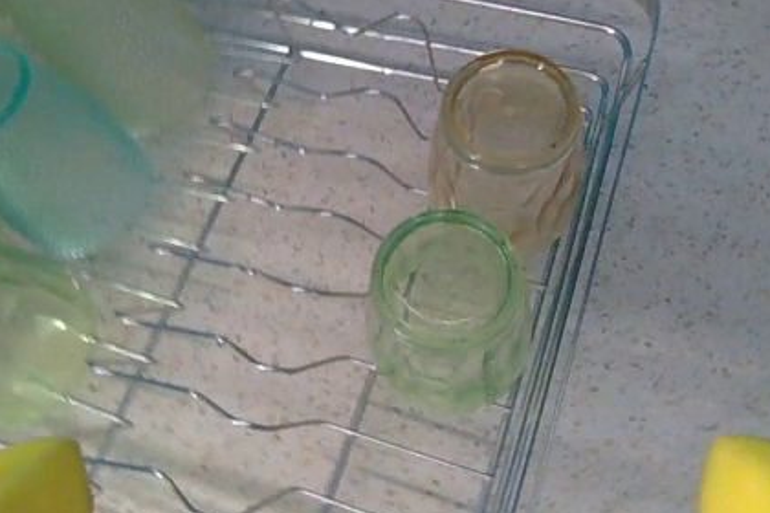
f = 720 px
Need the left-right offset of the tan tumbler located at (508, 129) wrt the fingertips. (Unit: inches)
right: 1.9 in
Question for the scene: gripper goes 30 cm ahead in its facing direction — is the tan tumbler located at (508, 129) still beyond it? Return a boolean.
false
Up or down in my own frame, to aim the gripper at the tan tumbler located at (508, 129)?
down
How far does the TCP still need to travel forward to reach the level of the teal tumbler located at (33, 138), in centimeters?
22.0 cm
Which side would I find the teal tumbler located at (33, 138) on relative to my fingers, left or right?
left
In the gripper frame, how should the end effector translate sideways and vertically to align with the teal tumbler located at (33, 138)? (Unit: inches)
left: 6.0 in, then down: 1.4 in
